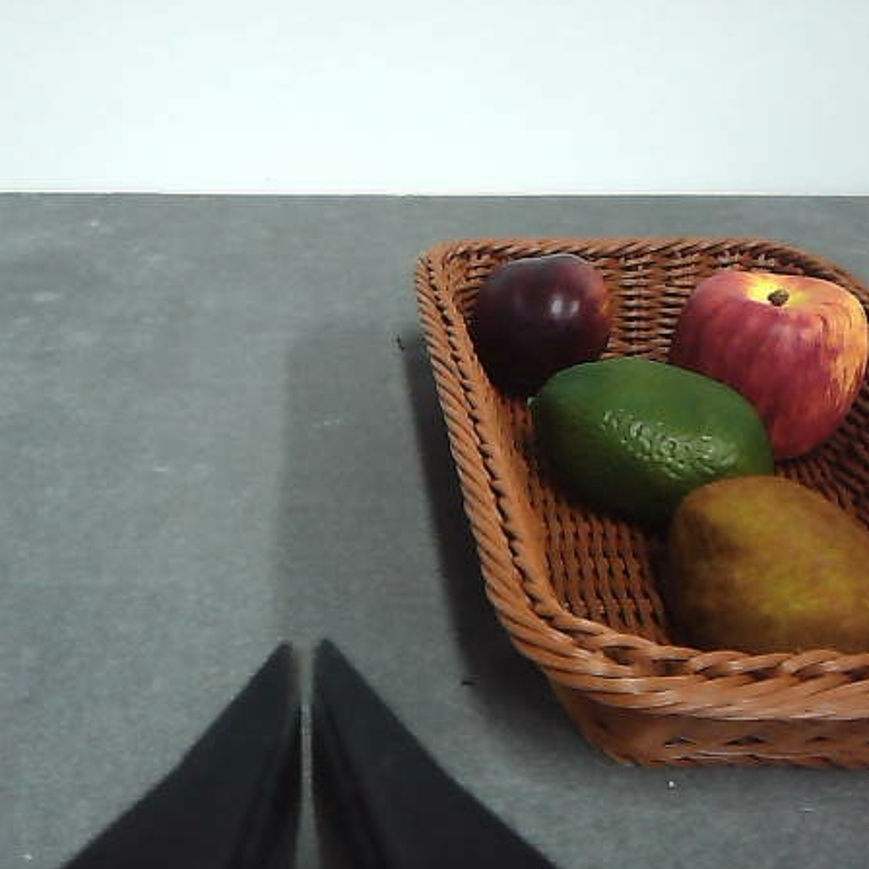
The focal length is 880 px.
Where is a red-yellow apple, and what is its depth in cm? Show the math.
Location: (772, 352)
Edges: (707, 277), (848, 407)
Size in pixels = √((848 - 707)² + (407 - 277)²) = 192 px
True size ≈ 7.2 cm
Distance = focal length × true size / size in pixels = 880 × 7.2 / 192 = 33.0 cm
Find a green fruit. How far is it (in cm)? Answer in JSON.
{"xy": [646, 433], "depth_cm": 30.0}
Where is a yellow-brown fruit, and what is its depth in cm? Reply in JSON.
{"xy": [782, 565], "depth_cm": 23.9}
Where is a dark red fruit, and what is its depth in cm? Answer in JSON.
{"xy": [544, 321], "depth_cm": 37.4}
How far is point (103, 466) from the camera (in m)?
0.375
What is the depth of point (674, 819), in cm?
23.5
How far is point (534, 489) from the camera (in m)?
0.339
